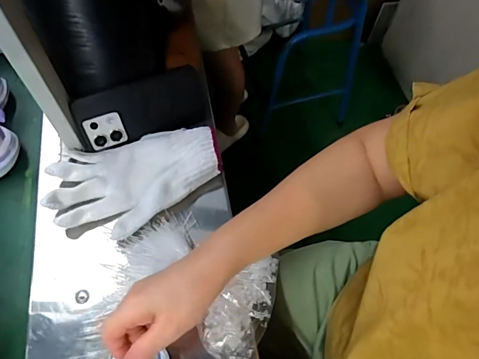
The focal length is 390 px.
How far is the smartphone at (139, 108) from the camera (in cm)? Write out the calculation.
Edges: (77, 125), (205, 86)
Real size across the view ≈ 17.6 cm
Size in the image = sqrt((205 - 77)^2 + (125 - 86)^2) = 134 px
Distance from the camera = focal length * real size / size in the image = 390 * 17.6 / 134 = 51.2 cm
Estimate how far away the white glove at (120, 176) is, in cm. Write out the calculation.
Edges: (40, 204), (219, 169)
Real size across the view ≈ 22.4 cm
Size in the image = sqrt((219 - 40)^2 + (204 - 169)^2) = 182 px
Distance from the camera = focal length * real size / size in the image = 390 * 22.4 / 182 = 48.0 cm
